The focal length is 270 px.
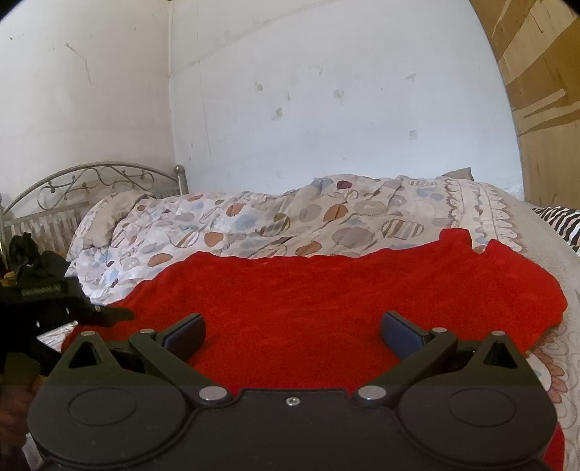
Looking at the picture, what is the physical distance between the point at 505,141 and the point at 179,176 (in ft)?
7.21

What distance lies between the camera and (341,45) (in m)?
1.24

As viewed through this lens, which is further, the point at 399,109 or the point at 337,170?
the point at 337,170

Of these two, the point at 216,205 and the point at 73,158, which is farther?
the point at 73,158

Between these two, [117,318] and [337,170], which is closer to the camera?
[117,318]

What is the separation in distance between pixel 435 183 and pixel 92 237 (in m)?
1.16

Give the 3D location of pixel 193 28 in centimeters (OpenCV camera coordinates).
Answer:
(-84.2, -186.6, 159.4)

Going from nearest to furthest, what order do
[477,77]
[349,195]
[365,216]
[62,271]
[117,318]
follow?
[117,318], [365,216], [349,195], [62,271], [477,77]

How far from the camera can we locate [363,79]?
126.1cm

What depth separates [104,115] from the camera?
1357 millimetres

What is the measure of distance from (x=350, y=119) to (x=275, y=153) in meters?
0.51

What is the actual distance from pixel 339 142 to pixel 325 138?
0.285 feet

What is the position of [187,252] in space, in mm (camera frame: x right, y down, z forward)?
(-250, 6, 606)

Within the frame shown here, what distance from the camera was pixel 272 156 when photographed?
5.335 ft

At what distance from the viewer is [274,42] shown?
139.3 centimetres

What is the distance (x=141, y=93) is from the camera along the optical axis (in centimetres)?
160.5

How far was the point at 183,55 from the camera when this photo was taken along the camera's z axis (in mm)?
1705

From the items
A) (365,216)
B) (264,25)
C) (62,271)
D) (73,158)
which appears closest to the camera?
(365,216)

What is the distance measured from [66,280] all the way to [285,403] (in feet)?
0.62

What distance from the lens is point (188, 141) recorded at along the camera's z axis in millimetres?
1887

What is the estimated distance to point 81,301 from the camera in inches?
6.11

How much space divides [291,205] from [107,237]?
2.340 feet

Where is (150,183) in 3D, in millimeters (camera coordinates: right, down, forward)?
(-1024, -474, 1722)
